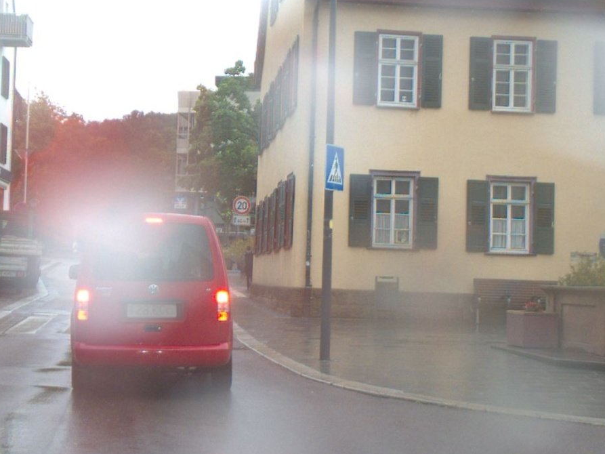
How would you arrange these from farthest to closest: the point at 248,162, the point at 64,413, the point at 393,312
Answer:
the point at 248,162 > the point at 393,312 > the point at 64,413

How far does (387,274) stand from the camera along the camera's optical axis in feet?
80.9

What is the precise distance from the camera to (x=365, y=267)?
80.6ft

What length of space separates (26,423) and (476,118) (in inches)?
683

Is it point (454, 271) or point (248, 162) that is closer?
point (454, 271)

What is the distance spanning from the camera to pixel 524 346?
1711 cm

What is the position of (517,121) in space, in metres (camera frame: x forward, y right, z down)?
(25.18, 4.86, -2.27)

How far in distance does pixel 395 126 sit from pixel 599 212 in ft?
16.5

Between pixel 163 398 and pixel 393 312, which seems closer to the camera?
pixel 163 398

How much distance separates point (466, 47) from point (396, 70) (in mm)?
1688

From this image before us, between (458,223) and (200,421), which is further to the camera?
(458,223)

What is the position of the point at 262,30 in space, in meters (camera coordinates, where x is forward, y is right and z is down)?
(34.87, -1.27, -5.96)

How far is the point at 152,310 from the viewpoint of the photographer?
1090 cm

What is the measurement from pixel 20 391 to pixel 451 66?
16.2m

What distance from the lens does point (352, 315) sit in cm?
2440

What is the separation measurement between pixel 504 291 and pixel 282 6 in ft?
33.7

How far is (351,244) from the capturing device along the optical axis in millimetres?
24628

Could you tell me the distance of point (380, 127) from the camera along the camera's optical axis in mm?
24791

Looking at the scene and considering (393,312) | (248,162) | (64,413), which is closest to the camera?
(64,413)

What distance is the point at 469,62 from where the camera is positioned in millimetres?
25099

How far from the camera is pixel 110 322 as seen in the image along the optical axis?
10897 mm

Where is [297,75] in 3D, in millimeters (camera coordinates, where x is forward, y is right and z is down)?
(25289, -126, -3326)

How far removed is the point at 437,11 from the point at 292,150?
4.61 meters
